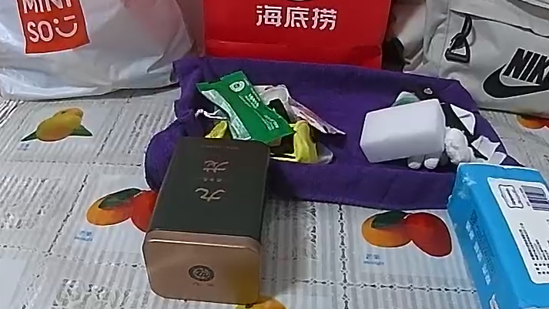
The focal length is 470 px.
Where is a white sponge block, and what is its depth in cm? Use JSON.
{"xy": [411, 129], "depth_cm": 43.8}
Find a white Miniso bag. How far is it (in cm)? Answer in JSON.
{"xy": [82, 15], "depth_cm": 43.9}
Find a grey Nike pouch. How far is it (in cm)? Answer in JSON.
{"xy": [527, 49], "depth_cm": 53.1}
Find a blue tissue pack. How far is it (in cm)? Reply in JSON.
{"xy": [535, 283], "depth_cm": 30.4}
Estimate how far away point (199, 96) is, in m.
0.503
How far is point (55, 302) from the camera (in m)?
0.332
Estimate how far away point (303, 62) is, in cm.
57.2
